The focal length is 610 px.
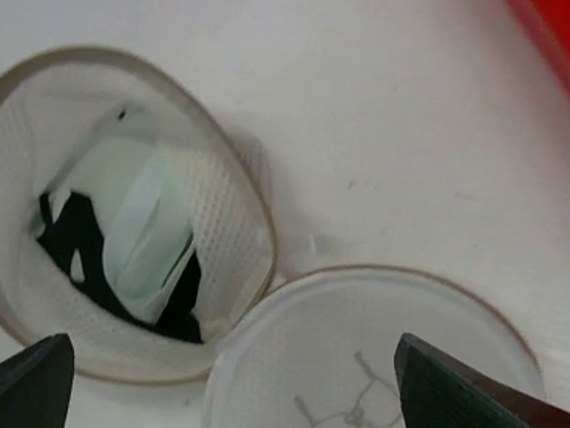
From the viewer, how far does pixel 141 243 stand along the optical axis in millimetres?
304

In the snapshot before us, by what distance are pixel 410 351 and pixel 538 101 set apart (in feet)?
0.84

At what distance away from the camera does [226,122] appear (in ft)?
1.33

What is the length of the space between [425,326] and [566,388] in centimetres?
6.9

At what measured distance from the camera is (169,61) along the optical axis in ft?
1.45

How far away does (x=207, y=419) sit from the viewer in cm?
29.4

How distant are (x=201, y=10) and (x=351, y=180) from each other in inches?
7.30

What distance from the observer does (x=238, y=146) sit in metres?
0.40

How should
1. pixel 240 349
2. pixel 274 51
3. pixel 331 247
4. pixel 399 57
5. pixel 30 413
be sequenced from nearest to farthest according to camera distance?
pixel 30 413
pixel 240 349
pixel 331 247
pixel 399 57
pixel 274 51

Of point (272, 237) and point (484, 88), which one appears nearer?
point (272, 237)

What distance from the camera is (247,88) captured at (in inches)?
16.20

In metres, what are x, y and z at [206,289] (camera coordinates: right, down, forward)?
(-0.041, 0.039, 0.311)

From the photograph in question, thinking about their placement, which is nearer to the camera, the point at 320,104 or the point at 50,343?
the point at 50,343

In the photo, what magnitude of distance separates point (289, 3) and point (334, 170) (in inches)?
5.25

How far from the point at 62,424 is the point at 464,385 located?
85 millimetres

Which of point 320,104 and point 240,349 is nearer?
point 240,349

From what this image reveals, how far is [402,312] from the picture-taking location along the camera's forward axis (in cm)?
31.0

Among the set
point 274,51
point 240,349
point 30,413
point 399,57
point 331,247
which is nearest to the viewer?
point 30,413

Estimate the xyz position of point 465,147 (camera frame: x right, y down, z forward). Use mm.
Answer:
(100, -36, 350)

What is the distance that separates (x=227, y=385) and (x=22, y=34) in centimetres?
37.2

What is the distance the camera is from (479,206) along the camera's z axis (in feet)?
1.10

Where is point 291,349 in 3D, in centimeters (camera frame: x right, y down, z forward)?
(0.3, 6.9, 30.4)

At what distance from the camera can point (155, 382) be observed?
0.31m
